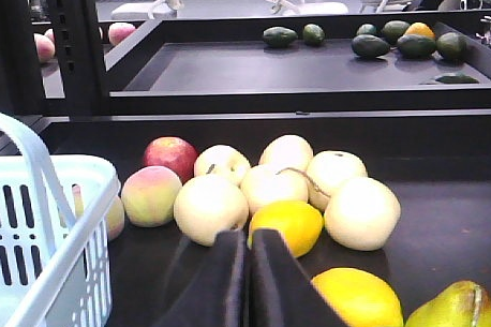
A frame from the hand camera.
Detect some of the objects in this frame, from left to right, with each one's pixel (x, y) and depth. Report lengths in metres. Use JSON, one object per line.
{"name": "red apple", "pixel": [176, 153], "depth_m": 0.722}
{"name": "green avocado", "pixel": [273, 36], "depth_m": 1.464}
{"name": "yellow lemon", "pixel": [299, 223], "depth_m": 0.567}
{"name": "green avocado", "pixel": [313, 34], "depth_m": 1.475}
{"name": "green avocado", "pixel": [366, 46], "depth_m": 1.320}
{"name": "green avocado", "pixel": [366, 28], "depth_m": 1.467}
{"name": "green avocado", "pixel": [391, 31], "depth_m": 1.438}
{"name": "green avocado", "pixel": [411, 46], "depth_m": 1.315}
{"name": "orange fruit", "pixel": [420, 28], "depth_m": 1.360}
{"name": "green avocado", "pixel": [451, 46], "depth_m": 1.262}

